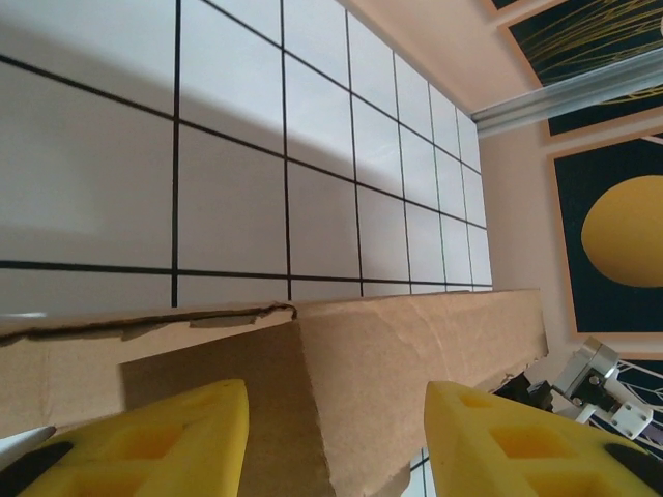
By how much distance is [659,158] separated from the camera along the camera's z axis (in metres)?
0.636

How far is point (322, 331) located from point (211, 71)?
253mm

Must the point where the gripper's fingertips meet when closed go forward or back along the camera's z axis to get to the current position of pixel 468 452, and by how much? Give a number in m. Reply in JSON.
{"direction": "back", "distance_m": 0.027}

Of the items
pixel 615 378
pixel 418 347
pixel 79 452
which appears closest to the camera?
pixel 79 452

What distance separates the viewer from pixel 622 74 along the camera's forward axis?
65.1cm

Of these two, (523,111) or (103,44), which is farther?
(523,111)

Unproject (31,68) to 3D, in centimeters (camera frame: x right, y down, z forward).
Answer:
(-15.1, -9.2, 20.6)

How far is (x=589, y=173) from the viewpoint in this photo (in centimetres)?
69.4

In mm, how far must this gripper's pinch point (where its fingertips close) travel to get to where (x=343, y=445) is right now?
20

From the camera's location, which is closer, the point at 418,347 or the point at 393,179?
the point at 418,347

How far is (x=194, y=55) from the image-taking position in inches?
11.17

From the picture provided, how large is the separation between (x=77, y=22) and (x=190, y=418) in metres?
0.248

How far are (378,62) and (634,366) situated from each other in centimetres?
59.9

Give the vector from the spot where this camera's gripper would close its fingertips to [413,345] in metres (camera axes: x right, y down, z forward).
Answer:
(0.028, -0.001, 0.049)

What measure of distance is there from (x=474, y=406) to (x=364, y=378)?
0.045 m

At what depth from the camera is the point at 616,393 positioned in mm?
265

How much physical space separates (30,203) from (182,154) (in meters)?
0.094

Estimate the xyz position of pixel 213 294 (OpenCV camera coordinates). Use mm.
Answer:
(-77, 29, 273)

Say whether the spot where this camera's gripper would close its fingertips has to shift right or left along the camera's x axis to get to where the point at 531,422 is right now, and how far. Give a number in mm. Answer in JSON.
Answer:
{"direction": "right", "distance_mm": 34}

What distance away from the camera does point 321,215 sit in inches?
14.61

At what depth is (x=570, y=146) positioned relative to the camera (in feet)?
2.345

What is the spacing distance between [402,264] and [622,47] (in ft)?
1.630

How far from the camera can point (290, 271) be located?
1.087 ft

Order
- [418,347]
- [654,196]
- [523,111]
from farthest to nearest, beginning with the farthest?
[523,111]
[654,196]
[418,347]

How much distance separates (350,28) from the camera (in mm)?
449

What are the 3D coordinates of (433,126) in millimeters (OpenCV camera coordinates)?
(151, -180, 594)

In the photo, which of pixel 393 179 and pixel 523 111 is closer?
pixel 393 179
